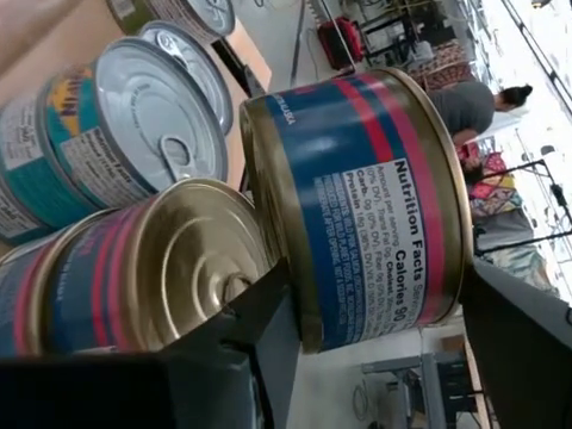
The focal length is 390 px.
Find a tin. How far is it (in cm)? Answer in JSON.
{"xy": [360, 194], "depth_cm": 8.9}
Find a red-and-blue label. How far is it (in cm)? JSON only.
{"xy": [360, 168], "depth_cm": 8.9}
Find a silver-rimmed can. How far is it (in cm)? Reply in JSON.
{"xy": [162, 33], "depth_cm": 25.2}
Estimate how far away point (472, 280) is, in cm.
9.3
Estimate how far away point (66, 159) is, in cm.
15.6
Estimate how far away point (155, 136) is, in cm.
17.6
